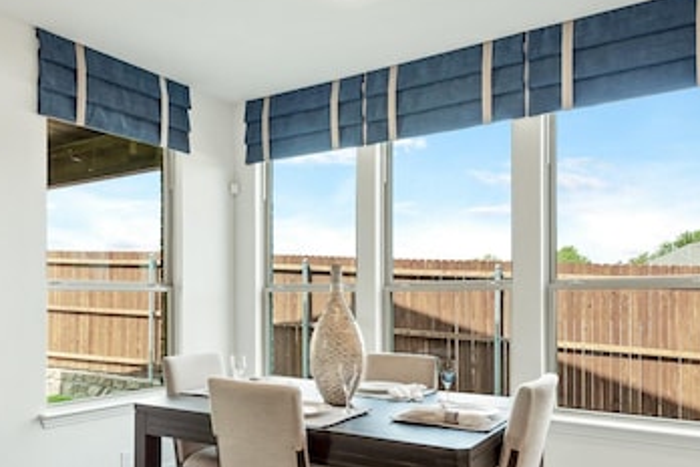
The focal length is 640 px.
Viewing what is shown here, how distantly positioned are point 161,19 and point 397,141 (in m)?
1.58

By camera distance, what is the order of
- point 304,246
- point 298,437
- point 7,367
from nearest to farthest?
point 298,437 < point 7,367 < point 304,246

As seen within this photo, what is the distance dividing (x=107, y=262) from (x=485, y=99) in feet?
7.86

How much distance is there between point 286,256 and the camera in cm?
460

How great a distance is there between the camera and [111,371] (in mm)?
3807

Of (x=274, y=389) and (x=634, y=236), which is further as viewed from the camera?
(x=634, y=236)

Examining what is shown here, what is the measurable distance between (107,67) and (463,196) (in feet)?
7.28

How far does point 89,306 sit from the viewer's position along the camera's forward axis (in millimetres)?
3678

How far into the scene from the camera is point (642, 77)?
328 centimetres

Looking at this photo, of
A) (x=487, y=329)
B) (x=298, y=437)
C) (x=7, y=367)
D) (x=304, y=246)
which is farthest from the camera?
(x=304, y=246)

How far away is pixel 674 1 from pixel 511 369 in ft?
6.38

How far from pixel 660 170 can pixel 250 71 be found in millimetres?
2400

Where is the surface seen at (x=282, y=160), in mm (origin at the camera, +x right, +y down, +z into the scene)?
(-492, -510, 4634)

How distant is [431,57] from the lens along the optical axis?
12.8 feet

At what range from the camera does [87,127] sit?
3.64 meters

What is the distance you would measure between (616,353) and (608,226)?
66cm

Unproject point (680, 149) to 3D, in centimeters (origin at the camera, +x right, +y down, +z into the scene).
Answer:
(160, -39, 334)

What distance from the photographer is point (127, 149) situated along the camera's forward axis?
13.3 feet

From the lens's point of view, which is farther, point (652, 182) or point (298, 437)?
point (652, 182)

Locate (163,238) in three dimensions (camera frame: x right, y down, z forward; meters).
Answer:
(-1.26, 0.04, 4.27)

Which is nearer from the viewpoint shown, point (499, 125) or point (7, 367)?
point (7, 367)

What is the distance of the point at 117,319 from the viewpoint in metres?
3.87

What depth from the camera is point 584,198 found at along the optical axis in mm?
3543
